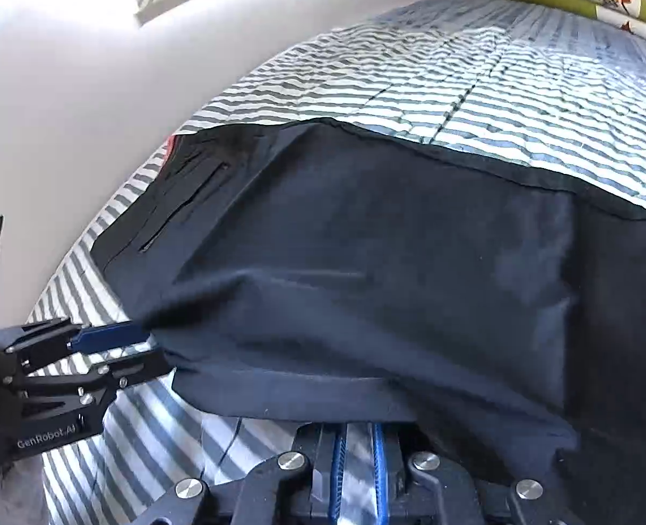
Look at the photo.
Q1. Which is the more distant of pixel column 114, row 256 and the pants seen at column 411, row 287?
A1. pixel column 114, row 256

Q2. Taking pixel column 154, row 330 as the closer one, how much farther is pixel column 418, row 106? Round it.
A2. 5 inches

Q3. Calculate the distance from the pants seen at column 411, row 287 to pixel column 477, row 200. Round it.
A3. 3 inches

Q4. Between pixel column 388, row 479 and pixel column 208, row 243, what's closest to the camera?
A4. pixel column 388, row 479

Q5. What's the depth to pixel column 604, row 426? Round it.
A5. 3 inches

